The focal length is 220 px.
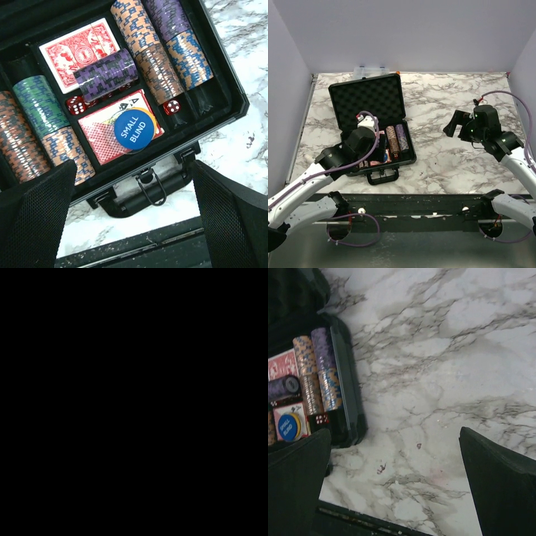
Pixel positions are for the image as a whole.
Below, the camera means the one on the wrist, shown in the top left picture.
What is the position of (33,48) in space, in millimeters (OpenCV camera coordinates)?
(-124, -106, 275)

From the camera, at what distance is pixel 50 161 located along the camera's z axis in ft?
0.900

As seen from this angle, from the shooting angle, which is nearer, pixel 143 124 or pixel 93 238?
pixel 143 124

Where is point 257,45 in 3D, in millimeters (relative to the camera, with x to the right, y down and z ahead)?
(189, -137, 327)

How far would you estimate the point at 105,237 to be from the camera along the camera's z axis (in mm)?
312

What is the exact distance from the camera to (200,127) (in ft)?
0.915

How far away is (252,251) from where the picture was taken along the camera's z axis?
0.067 m

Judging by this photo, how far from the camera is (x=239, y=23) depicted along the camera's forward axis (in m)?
0.324

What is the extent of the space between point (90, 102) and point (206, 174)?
20.4 centimetres

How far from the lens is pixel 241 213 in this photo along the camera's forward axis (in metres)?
0.074

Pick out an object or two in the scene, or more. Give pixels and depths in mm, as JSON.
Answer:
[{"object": "card decks", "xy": [80, 53], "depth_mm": 279}]

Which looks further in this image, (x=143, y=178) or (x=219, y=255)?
(x=143, y=178)

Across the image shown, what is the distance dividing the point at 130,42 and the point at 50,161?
0.582 feet

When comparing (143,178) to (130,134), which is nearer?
(130,134)

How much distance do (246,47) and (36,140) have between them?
32.8 cm

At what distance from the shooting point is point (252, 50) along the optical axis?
0.326 meters

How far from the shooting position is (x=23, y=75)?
28.5cm

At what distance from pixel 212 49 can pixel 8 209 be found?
28.7 cm
